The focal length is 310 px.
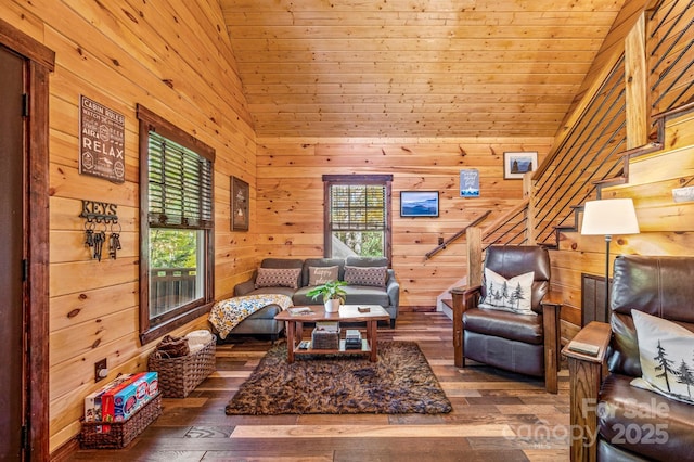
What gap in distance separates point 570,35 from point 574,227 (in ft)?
8.33

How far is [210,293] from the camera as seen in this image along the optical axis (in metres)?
3.50

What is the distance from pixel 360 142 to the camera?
5086 mm

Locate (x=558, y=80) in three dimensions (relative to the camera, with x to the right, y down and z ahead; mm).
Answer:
(2896, -2052, 4266)

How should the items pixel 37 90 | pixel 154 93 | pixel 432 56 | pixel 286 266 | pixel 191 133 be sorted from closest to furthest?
1. pixel 37 90
2. pixel 154 93
3. pixel 191 133
4. pixel 432 56
5. pixel 286 266

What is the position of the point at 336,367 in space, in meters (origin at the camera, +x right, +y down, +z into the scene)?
(-0.09, 1.22, 2.81)

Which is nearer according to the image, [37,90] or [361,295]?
[37,90]

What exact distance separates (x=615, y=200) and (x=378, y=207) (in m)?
3.24

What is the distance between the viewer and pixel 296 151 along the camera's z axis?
5.11 metres

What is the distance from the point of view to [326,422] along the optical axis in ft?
6.63

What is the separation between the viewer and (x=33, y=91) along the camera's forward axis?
1550 millimetres

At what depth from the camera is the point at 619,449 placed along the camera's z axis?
1341mm

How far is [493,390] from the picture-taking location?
2.40 m

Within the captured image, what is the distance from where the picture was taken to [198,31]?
3.18 metres

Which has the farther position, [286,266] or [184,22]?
[286,266]

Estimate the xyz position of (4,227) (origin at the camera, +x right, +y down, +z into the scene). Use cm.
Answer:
(-158, -2, 144)

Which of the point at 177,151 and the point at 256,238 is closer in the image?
the point at 177,151

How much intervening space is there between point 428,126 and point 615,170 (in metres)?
2.54

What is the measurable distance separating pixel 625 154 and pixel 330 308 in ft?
9.13

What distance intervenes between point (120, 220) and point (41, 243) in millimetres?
614

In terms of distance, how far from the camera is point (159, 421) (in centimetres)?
205

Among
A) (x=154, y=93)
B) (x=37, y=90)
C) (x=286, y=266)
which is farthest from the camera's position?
(x=286, y=266)

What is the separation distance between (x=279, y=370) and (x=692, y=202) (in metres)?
3.30
